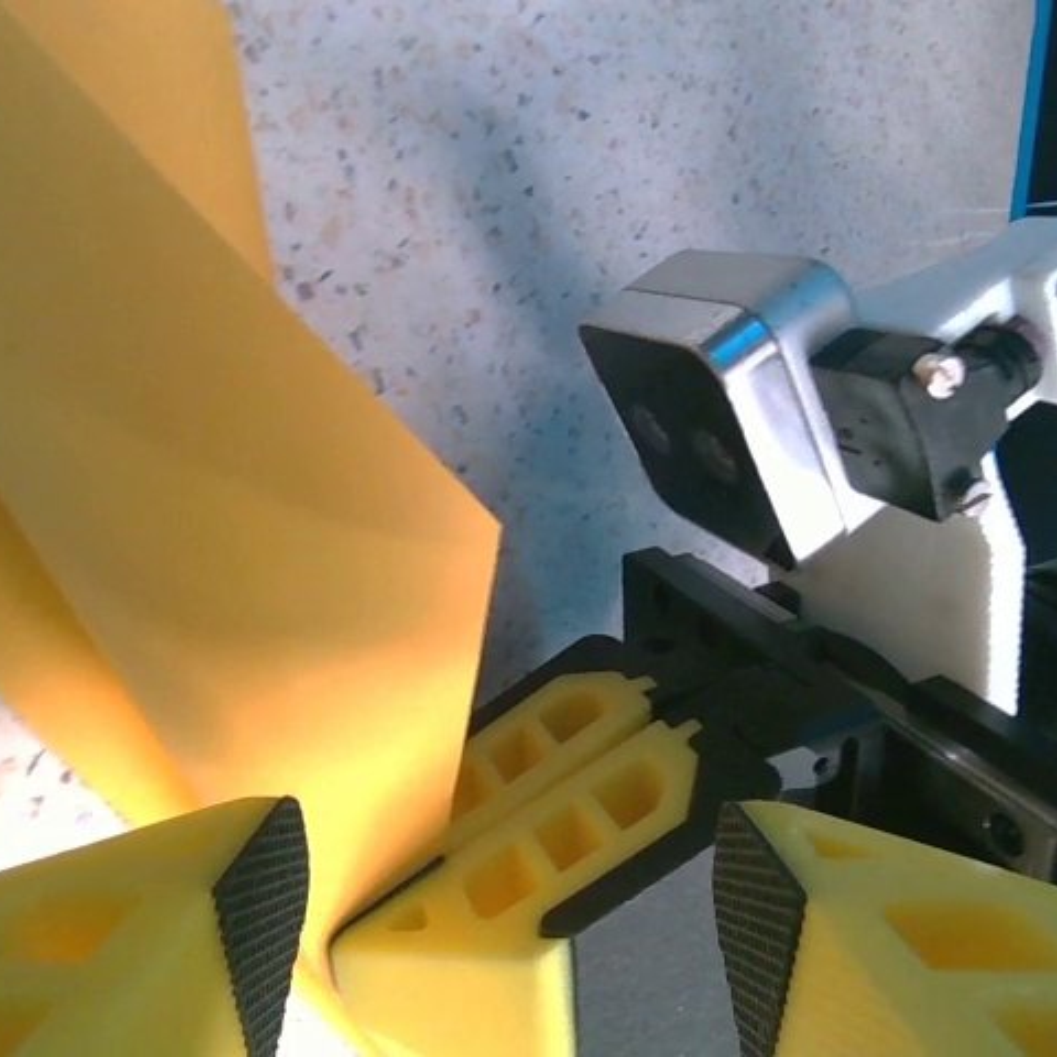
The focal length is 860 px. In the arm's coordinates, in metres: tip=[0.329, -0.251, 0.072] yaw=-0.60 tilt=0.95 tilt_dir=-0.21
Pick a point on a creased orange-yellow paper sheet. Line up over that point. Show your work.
Creased orange-yellow paper sheet: pixel (64, 397)
Spot straight below the gripper: (288, 751)
Error right in the picture: about -0.022 m
Error up in the picture: about 0.048 m
Picture right, in the arm's axes = (cos(yaw), sin(yaw)) = (cos(-0.60), sin(-0.60)) = (0.825, -0.565)
Picture up, in the arm's axes = (-sin(yaw), cos(yaw)) = (0.565, 0.825)
Move = error right * picture right + error up * picture up = -0.022 * (0.825, -0.565) + 0.048 * (0.565, 0.825) = (0.009, 0.052) m
Target = tip + move = (0.329, -0.251) + (0.009, 0.052) = (0.338, -0.199) m
Length of the move = sqrt(0.009^2 + 0.052^2) = 0.053 m
Lined up to begin with (within 0.02 m)? 0.053 >= 0.02, so no
